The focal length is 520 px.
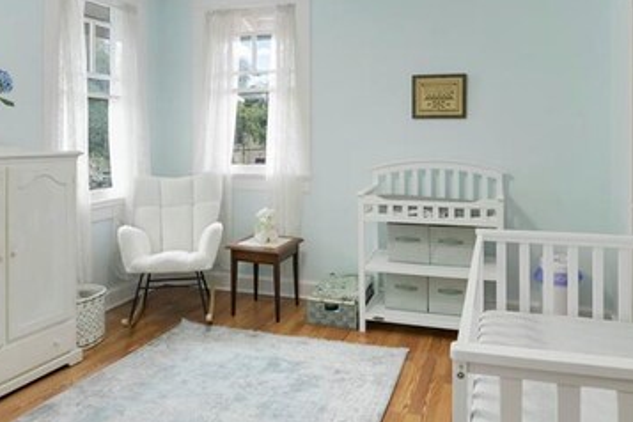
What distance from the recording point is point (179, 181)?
12.6ft

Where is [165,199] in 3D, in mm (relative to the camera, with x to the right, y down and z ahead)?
(-1097, -99, 3836)

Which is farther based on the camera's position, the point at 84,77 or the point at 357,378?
the point at 84,77

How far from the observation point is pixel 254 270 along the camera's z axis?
4042mm

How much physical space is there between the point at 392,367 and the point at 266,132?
2.01m

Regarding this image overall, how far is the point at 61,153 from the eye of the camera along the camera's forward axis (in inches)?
111

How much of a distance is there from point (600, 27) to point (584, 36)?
10 centimetres

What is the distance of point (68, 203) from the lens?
2918mm

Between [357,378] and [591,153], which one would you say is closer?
[357,378]

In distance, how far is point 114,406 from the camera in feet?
8.19

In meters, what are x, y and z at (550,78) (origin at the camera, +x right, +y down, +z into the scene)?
(1.53, -0.87, 3.35)

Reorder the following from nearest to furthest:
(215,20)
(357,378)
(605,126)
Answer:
(357,378)
(605,126)
(215,20)

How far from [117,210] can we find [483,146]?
2.66m

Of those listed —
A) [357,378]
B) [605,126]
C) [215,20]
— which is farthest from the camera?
[215,20]

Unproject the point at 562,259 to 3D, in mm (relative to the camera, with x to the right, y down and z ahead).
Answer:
(1425, 267, 3090)

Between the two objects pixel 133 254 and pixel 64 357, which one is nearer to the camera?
pixel 64 357

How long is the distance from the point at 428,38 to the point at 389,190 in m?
1.11

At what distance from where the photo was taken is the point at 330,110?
3850mm

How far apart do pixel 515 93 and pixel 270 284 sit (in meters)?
2.30

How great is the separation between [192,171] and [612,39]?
3148 millimetres

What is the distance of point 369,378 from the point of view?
2.78 metres

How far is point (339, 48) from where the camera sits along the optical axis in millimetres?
3771

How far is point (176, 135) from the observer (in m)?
4.32
